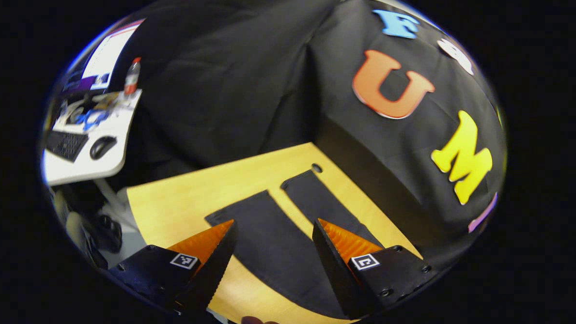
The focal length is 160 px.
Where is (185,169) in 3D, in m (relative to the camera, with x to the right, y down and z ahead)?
(-0.633, 0.051, 0.813)

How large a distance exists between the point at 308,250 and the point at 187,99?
764mm

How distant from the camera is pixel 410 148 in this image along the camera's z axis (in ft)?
1.553

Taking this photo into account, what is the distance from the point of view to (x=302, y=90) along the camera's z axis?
0.686m

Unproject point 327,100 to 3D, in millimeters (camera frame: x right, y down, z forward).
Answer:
(177, -306, 625)

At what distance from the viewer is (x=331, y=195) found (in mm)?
509

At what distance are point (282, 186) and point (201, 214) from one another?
0.790ft

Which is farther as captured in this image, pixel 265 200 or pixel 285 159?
pixel 285 159

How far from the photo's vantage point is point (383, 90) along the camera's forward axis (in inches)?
18.53

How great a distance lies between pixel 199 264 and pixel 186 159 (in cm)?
88.6

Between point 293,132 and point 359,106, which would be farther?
point 293,132

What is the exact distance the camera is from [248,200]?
0.347 metres

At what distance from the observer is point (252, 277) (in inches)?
8.22

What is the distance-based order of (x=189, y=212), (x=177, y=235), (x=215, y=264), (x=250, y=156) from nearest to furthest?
(x=215, y=264), (x=177, y=235), (x=189, y=212), (x=250, y=156)

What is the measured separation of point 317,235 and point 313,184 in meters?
0.382

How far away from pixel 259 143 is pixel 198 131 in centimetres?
34.5

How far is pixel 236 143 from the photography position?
0.805 meters

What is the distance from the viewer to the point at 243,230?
0.933 ft

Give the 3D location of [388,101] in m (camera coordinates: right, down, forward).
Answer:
(0.399, -0.269, 0.476)

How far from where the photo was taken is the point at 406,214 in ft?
1.736

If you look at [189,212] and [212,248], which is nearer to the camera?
[212,248]

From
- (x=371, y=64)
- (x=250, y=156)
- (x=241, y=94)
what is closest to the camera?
(x=371, y=64)

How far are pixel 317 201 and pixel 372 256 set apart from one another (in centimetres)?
39.6
